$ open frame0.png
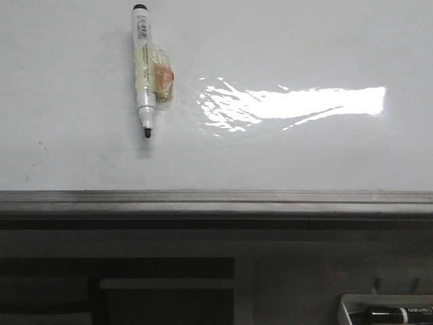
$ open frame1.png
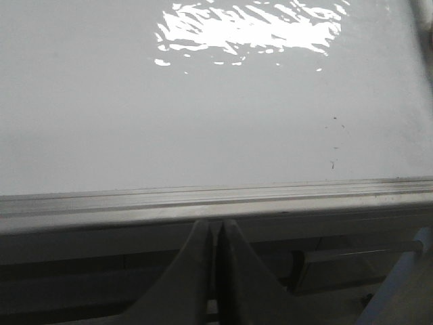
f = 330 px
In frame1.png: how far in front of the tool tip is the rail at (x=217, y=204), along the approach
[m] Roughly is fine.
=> 0.08 metres.
